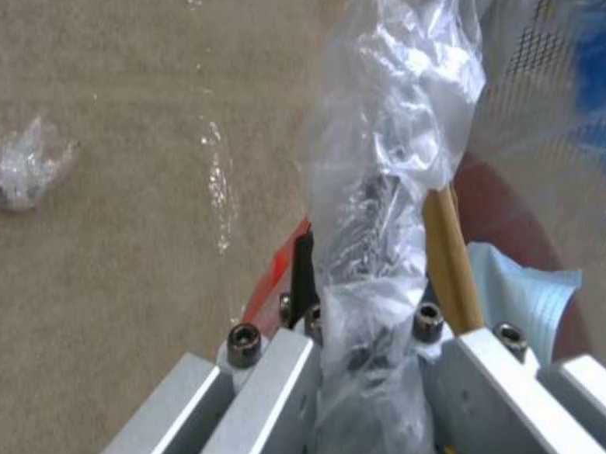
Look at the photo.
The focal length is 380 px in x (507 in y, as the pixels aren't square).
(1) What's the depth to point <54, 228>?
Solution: Approx. 0.451 m.
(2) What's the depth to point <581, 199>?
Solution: Approx. 0.213 m.
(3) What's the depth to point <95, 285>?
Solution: Approx. 0.446 m.
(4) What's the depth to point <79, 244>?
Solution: Approx. 0.455 m.
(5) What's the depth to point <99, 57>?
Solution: Approx. 0.554 m.
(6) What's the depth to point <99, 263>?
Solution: Approx. 0.456 m.
